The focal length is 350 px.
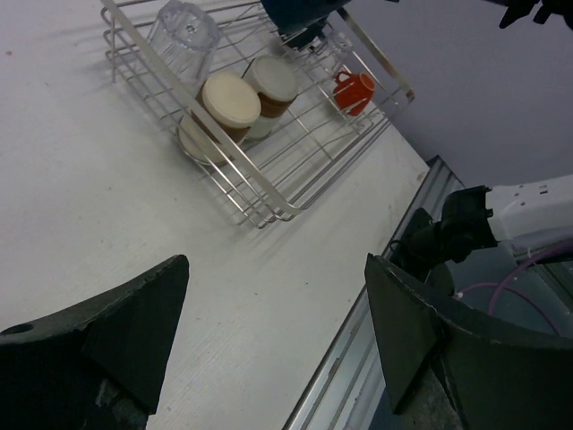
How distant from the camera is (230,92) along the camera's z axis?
1.202 feet

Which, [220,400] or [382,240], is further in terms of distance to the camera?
[382,240]

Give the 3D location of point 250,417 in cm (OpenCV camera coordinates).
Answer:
(-4.3, 20.4, 35.5)

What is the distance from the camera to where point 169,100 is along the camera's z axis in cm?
45.7

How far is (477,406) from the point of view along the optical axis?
0.223 feet

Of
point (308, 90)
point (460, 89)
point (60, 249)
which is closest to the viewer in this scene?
point (60, 249)

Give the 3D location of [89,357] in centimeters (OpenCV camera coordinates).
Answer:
(-4.7, 3.2, 7.9)

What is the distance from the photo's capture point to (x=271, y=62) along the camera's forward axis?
422mm

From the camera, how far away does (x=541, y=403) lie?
52 mm

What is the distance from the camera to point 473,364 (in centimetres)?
6.9

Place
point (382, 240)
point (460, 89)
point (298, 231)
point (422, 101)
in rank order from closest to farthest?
point (298, 231) < point (382, 240) < point (460, 89) < point (422, 101)

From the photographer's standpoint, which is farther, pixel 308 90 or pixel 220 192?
pixel 308 90

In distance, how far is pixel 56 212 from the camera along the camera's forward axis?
333 millimetres

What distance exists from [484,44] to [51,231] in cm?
73.2

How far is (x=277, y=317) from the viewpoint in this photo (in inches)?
16.41

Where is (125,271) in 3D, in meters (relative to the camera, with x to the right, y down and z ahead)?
(-0.166, 0.054, 0.346)

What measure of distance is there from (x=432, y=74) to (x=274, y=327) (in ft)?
1.950

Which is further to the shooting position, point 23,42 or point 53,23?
point 53,23

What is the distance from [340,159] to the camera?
60.2 centimetres

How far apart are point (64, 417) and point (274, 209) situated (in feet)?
1.362

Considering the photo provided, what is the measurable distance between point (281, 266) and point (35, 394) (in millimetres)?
389

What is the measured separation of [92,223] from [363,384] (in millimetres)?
369

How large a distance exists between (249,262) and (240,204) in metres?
0.078
